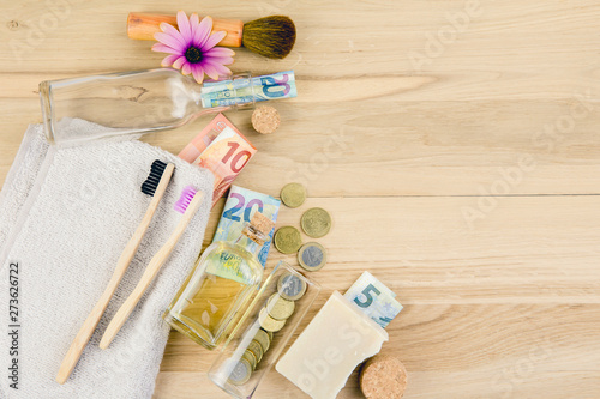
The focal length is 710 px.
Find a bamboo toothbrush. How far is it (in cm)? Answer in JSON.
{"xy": [121, 265], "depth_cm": 53.8}
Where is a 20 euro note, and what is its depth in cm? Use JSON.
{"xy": [249, 90], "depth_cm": 57.4}
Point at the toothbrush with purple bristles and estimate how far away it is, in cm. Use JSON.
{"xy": [155, 263], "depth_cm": 54.0}
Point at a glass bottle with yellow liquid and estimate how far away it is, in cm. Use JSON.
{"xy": [220, 285], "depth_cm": 56.1}
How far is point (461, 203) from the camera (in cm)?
59.6
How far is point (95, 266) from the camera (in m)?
0.559
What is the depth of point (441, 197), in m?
0.595
